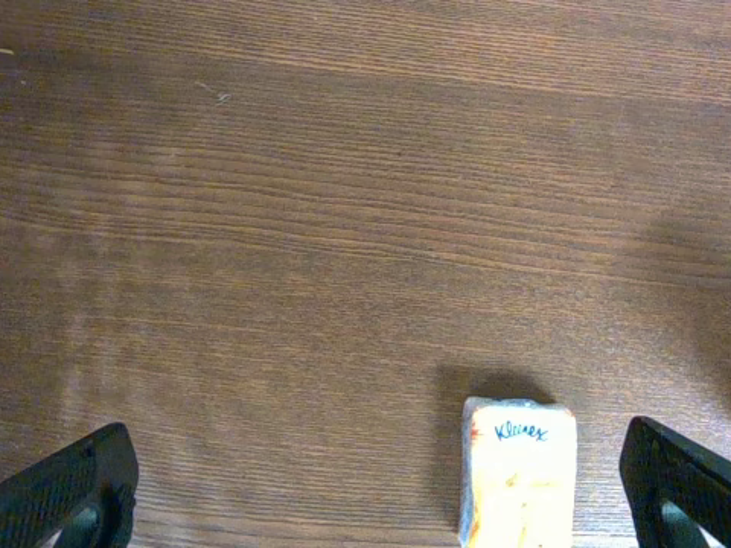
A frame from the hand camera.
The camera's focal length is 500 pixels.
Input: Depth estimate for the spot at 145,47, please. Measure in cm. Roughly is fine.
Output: I'd estimate 28 cm.
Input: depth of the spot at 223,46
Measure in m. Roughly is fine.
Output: Approximately 0.28 m.
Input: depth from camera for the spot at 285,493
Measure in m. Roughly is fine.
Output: I'd estimate 0.26 m.
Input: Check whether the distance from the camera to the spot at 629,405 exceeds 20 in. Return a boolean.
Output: false
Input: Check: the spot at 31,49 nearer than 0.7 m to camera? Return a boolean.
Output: true
